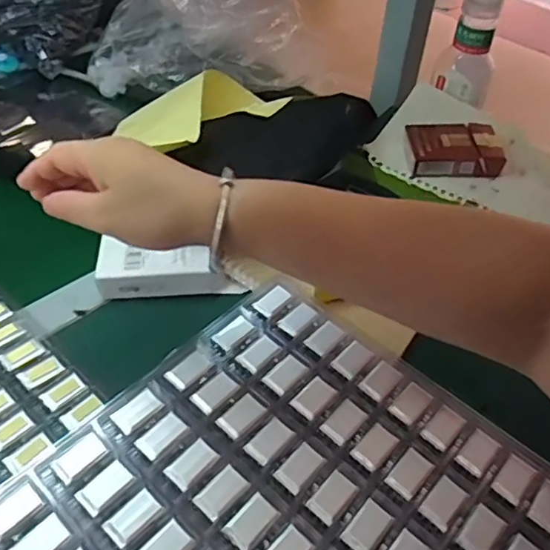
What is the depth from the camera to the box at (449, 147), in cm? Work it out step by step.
Edge pixels: (408, 151), (504, 151)
True span across the view: about 9.5 cm
Span in the image = 504 - 408 = 96 px
Focal length: about 570 px
Distance from the camera = focal length * true span / span in the image = 570 * 9.5 / 96 = 56.4 cm
